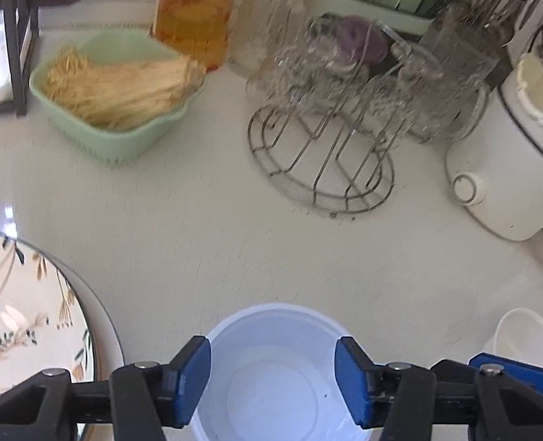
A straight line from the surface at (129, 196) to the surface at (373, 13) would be 333 mm long.
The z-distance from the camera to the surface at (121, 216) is 336 mm.
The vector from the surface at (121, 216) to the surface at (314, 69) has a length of 215 mm.
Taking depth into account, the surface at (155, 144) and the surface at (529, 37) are 713 mm apart.
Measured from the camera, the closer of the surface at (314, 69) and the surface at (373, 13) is the surface at (314, 69).
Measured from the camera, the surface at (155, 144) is 390 mm away.
